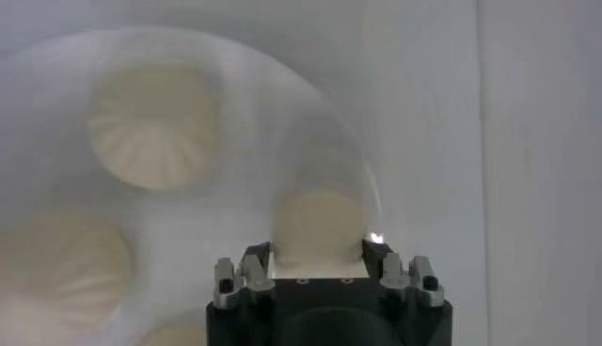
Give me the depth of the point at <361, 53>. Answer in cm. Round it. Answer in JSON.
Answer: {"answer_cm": 28}
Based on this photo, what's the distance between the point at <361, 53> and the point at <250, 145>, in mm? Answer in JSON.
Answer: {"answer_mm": 136}
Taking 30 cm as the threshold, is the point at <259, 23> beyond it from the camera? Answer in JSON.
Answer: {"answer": false}
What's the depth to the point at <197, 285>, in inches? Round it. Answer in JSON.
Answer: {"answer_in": 9}
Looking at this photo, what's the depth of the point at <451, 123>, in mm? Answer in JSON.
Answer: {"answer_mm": 317}
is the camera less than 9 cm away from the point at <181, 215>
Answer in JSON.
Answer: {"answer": false}
